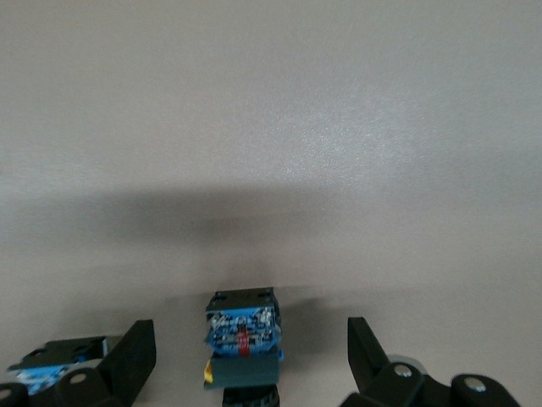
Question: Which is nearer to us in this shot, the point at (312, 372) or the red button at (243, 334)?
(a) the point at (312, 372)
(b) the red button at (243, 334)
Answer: b

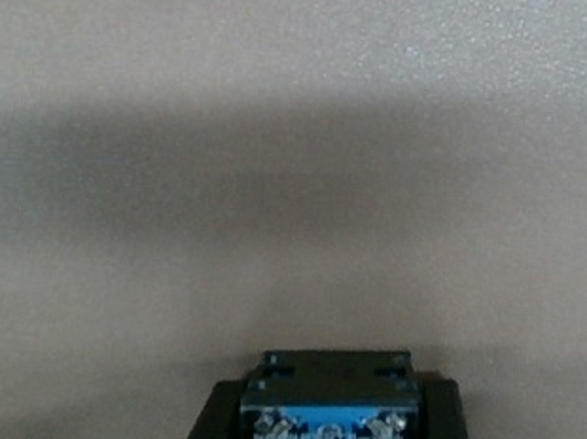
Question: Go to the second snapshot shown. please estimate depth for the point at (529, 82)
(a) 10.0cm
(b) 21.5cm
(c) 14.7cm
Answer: c

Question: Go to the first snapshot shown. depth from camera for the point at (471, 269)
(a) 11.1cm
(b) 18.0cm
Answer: b

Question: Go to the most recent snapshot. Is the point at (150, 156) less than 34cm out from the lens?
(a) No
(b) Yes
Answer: b

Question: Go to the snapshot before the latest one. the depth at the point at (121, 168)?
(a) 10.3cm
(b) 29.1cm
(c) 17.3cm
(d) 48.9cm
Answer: c

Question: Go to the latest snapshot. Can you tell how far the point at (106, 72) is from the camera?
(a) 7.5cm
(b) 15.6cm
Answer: b

